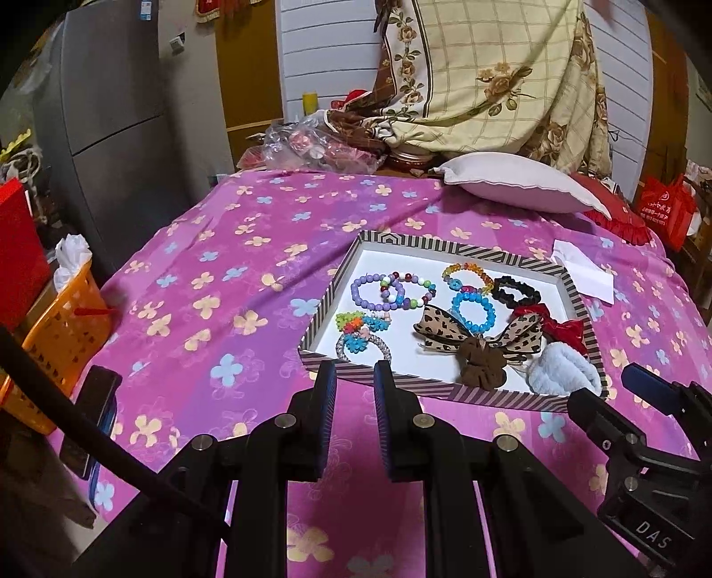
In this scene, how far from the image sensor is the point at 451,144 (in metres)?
0.736

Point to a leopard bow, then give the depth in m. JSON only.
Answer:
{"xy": [521, 335], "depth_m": 0.254}

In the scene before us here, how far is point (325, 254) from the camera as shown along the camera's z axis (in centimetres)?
39.3

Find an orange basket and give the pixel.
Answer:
(58, 342)

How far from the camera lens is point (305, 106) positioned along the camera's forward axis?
941mm

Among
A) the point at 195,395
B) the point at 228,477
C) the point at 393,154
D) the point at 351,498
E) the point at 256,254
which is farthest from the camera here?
the point at 393,154

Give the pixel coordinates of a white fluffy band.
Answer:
(563, 377)

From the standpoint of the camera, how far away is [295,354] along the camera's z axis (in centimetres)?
29.0

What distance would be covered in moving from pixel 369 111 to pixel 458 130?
0.333 meters

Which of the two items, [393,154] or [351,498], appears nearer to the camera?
[351,498]

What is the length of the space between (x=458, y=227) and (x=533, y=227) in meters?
0.199

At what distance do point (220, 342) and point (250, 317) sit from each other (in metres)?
0.049

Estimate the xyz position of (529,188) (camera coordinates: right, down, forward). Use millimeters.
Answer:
(347, -221, 436)

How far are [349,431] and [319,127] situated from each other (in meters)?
0.922

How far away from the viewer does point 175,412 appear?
0.753 feet

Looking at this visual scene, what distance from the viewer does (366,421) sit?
0.233m

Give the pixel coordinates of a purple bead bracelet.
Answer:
[375,291]

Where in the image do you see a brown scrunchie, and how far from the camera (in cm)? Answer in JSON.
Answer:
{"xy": [482, 365], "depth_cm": 21.9}

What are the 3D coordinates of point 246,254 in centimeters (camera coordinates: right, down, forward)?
(-18.8, -7.6, 43.8)

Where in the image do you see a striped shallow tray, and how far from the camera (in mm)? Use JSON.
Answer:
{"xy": [408, 358], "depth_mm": 280}

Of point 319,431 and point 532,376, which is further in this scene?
point 532,376

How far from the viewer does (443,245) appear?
0.381 m

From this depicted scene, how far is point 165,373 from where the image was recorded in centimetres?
26.3
